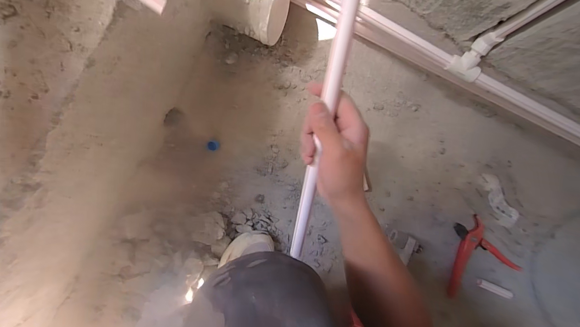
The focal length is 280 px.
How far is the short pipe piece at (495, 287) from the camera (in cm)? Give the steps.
Edge pixels: (476, 281), (513, 296)
True span parallel to the image plane ≈ 9.7 cm
Apparent span = √((513 - 476)² + (296 - 281)²) = 40 px
Depth = focal length · true span / apparent span = 280 · 9.7 / 40 = 67.9 cm
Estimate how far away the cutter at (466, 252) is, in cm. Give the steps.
Edge pixels: (448, 295), (520, 267)
True span parallel to the image plane ≈ 19.5 cm
Apparent span = √((520 - 448)² + (295 - 267)²) = 77 px
Depth = focal length · true span / apparent span = 280 · 19.5 / 77 = 70.9 cm
